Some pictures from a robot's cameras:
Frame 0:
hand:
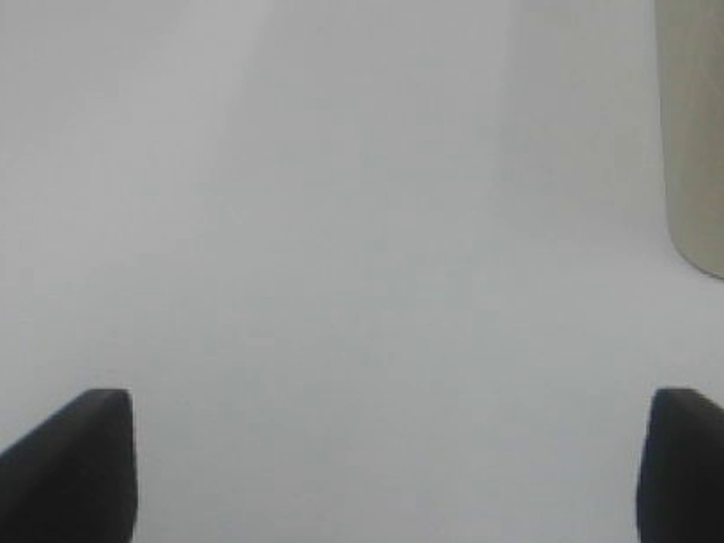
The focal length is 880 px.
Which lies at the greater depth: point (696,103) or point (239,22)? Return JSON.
{"answer": "point (239,22)"}
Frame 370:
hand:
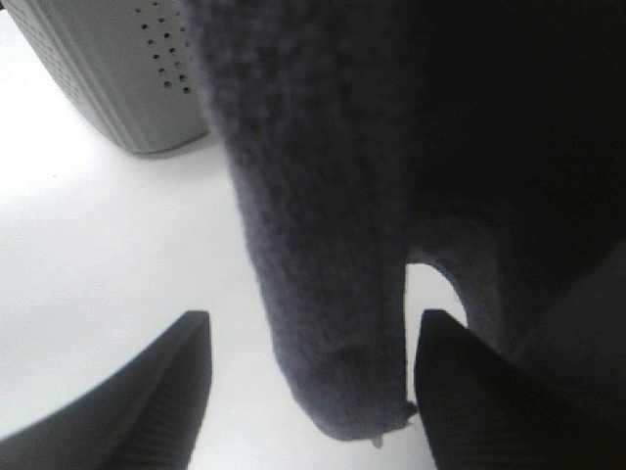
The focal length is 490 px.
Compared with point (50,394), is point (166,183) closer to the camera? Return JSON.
{"answer": false}
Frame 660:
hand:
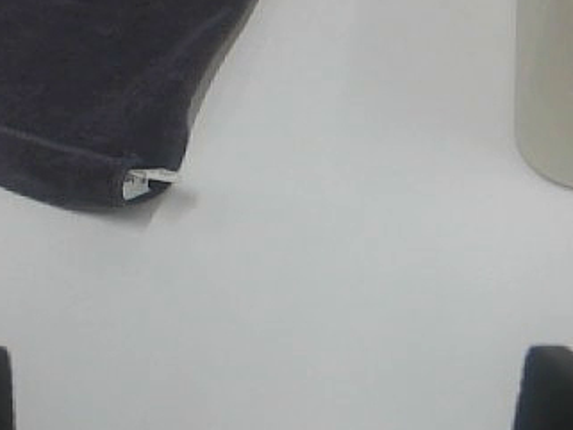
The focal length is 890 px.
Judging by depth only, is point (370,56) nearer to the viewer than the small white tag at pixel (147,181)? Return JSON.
{"answer": false}
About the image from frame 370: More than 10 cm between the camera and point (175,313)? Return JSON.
{"answer": true}
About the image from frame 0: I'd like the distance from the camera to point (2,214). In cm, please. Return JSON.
{"answer_cm": 47.2}
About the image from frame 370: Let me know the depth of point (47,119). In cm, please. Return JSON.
{"answer_cm": 32.4}
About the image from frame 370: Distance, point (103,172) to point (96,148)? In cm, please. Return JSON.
{"answer_cm": 2.2}
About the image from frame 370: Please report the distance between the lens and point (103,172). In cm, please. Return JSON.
{"answer_cm": 29.7}
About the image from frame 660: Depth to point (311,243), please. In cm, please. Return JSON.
{"answer_cm": 41.5}
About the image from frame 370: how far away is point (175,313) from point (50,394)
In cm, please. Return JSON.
{"answer_cm": 6.5}
